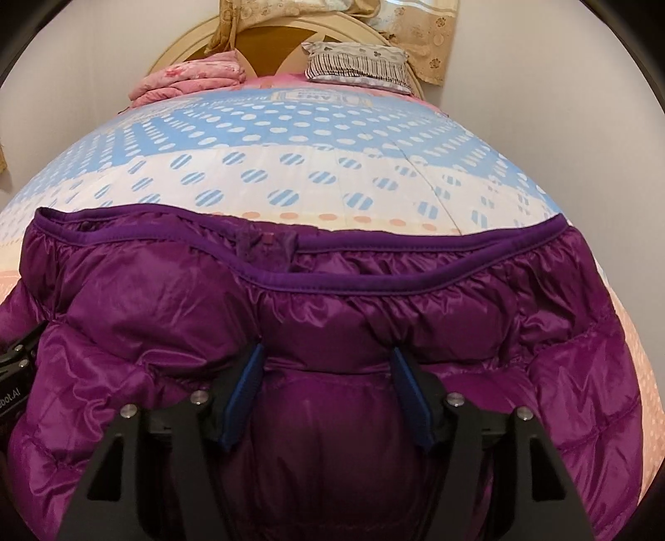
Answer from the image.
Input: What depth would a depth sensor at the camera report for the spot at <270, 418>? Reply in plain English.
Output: The depth is 8.3cm.
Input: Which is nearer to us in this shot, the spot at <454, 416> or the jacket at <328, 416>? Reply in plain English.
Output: The spot at <454, 416> is closer.
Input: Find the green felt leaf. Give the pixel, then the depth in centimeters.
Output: I can't answer that: there isn't a green felt leaf in the photo.
